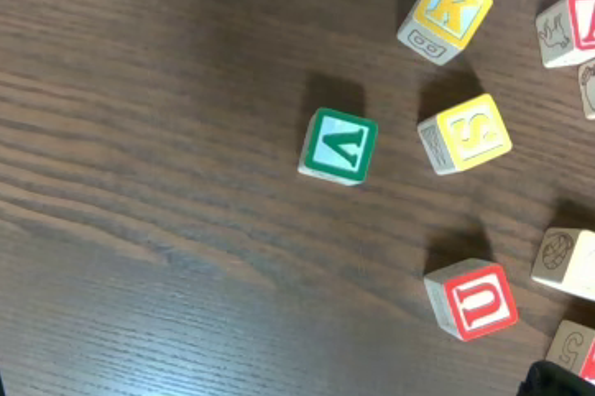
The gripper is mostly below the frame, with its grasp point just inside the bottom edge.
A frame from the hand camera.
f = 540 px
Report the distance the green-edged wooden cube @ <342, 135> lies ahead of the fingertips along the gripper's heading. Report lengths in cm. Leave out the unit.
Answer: 17.5
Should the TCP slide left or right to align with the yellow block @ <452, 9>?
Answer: right
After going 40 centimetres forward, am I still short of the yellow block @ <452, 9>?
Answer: no
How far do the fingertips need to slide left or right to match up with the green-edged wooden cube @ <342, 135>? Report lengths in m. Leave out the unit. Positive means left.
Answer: -0.041
